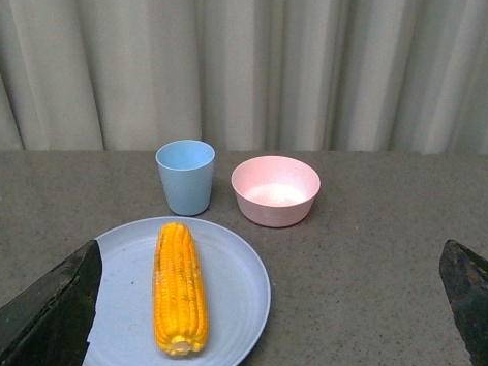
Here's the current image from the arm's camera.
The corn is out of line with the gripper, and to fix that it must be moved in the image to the right.
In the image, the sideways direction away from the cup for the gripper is right.
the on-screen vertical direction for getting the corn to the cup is up
